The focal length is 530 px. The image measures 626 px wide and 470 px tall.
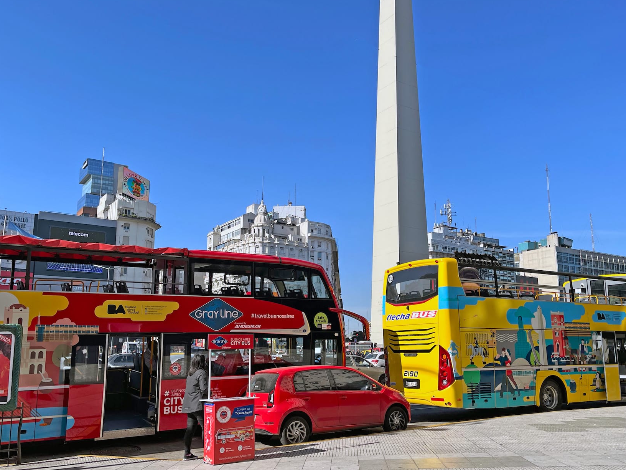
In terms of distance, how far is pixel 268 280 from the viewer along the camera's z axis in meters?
12.4

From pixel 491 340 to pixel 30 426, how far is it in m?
10.2

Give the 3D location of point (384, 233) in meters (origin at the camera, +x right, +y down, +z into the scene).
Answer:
(4.91, -0.10, 35.66)

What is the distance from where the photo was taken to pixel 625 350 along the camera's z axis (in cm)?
1580

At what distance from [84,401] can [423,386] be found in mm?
7571

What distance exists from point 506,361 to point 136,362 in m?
9.29

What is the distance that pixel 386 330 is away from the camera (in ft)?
46.4

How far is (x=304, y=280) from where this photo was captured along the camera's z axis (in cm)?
1297

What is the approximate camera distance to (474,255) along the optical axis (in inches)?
522

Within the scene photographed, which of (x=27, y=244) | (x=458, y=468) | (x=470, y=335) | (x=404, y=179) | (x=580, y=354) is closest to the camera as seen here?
(x=458, y=468)

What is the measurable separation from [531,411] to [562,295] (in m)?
3.49

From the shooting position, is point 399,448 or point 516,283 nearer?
point 399,448

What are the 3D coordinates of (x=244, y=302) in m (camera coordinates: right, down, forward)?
(-1.55, 1.53, 11.89)

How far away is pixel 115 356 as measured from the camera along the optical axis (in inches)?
523

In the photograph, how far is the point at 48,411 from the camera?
9.74 metres

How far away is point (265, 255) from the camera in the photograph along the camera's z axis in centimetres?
1227

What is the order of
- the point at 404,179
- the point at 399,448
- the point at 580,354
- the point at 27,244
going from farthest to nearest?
the point at 404,179 > the point at 580,354 > the point at 27,244 > the point at 399,448

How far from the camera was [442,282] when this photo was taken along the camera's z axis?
490 inches

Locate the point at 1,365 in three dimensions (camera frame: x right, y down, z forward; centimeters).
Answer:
(-498, 209, 849)

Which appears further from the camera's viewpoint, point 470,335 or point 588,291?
point 588,291

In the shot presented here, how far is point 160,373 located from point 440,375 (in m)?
6.36

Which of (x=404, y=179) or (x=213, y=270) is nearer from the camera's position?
(x=213, y=270)

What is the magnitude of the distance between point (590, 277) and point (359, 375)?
9.68 m
